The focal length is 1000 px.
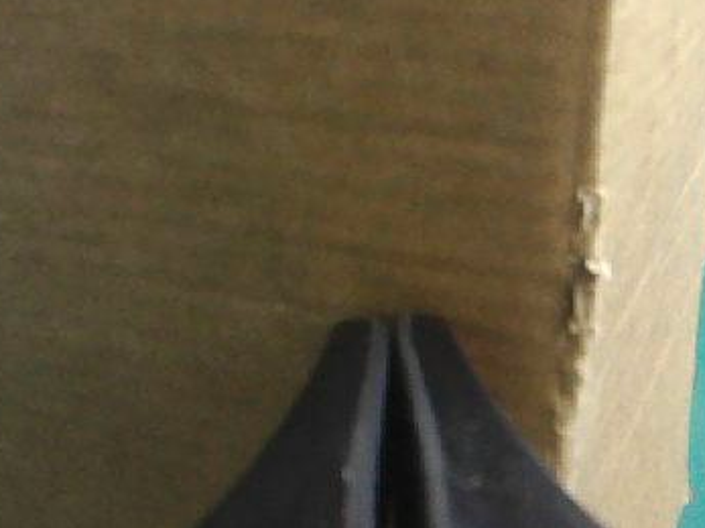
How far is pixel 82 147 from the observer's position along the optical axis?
4.93 inches

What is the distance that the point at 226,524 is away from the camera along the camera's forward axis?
7.9 centimetres

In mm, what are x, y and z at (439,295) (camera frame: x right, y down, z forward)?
(10, 4, 117)

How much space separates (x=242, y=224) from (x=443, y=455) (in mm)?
45

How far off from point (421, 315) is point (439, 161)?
0.019 meters

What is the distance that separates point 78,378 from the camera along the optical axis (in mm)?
142

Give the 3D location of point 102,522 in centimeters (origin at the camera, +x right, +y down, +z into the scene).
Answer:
(-3.6, 3.7, 15.3)

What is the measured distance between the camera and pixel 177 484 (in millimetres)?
144

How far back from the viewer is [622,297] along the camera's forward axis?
0.133 meters

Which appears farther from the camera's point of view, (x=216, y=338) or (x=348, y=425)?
(x=216, y=338)

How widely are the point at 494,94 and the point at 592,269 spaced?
23mm

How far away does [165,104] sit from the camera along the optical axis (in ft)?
0.390

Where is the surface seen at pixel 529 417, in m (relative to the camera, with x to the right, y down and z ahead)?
(0.021, 0.018, 0.120)

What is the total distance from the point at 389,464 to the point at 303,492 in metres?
0.025

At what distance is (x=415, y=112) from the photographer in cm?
10.8

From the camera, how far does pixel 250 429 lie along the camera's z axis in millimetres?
135

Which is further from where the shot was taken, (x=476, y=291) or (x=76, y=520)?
(x=76, y=520)

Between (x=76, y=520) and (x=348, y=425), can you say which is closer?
(x=348, y=425)

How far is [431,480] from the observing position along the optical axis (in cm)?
8.5

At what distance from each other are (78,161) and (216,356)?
0.030 m

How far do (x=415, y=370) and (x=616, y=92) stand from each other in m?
0.037
